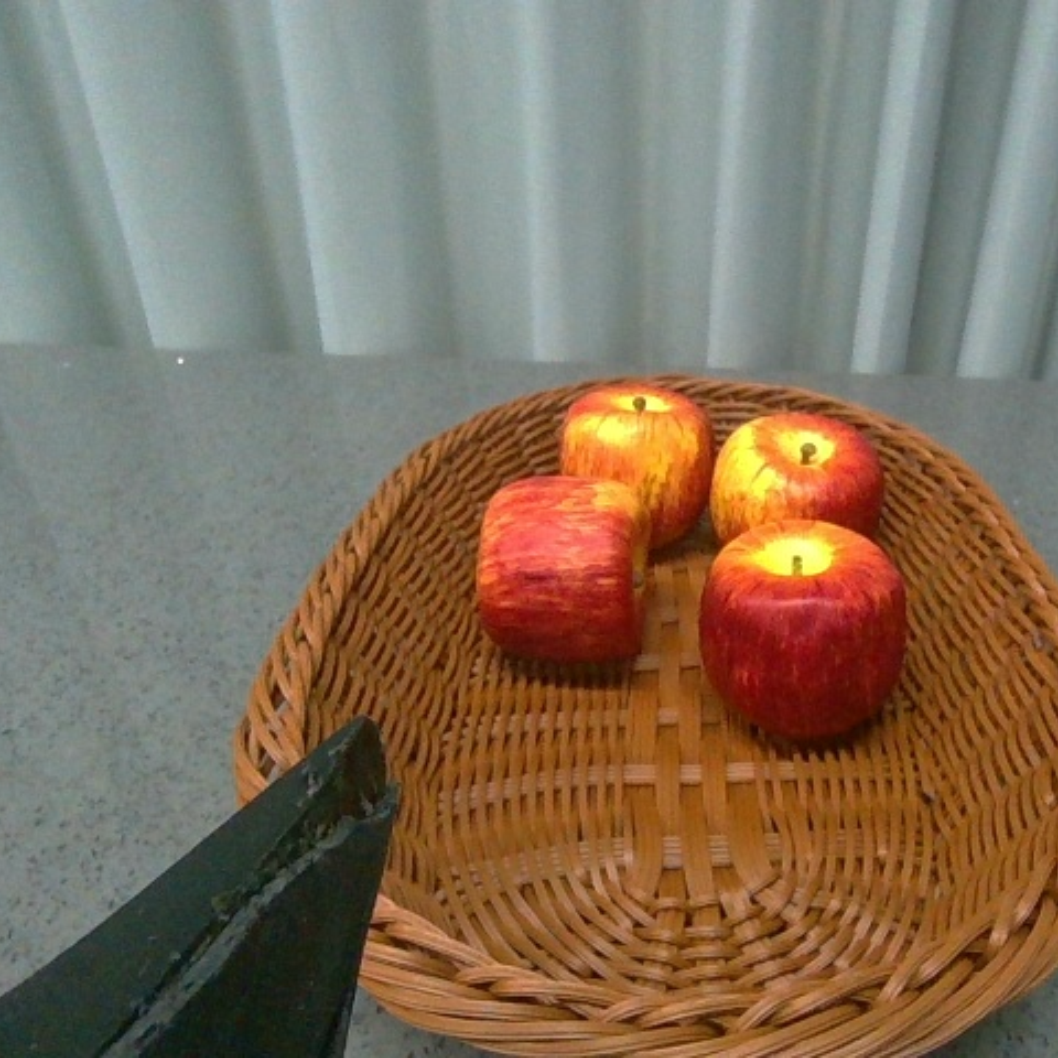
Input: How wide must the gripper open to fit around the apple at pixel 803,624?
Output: 2.6 inches
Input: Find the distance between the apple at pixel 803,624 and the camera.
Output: 10.2 inches
